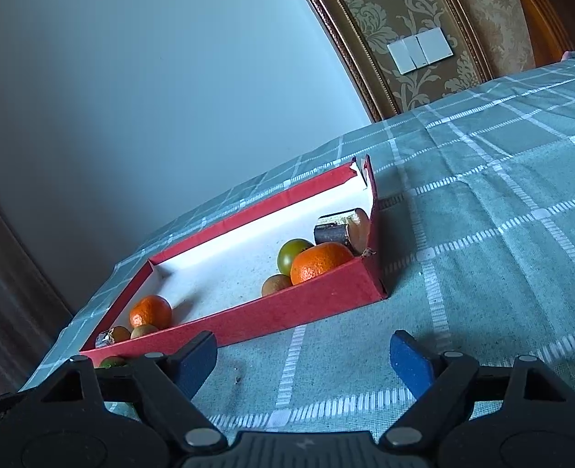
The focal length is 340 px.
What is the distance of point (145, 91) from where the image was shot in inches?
33.92

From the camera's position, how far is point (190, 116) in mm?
893

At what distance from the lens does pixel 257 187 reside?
2.126ft

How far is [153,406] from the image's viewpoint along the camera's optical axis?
65 millimetres

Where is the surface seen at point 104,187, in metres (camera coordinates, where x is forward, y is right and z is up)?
(0.956, -0.573, 0.151)

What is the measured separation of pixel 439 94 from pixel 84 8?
1091mm

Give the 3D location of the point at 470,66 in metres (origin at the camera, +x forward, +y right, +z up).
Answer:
(0.775, 0.501, 0.479)

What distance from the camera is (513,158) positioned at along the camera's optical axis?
10.19 inches

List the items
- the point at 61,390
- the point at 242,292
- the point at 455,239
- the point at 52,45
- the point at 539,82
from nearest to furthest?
the point at 61,390 < the point at 455,239 < the point at 242,292 < the point at 539,82 < the point at 52,45

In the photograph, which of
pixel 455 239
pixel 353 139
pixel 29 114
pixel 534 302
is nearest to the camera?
pixel 534 302

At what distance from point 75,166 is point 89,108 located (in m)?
0.191

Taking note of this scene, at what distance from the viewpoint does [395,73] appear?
0.788 meters

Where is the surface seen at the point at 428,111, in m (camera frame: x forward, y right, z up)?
(0.532, 0.242, 0.215)

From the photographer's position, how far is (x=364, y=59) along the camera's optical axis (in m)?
0.770

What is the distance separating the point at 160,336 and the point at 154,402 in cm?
19.9

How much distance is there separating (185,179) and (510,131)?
0.845 metres

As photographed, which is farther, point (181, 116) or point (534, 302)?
point (181, 116)

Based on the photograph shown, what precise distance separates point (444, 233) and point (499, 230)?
41mm

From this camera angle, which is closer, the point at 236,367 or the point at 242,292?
the point at 236,367

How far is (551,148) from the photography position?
0.240m

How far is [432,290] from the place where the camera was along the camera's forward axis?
0.602ft

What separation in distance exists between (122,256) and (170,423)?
1.110 metres

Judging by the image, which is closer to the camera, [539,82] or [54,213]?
[539,82]
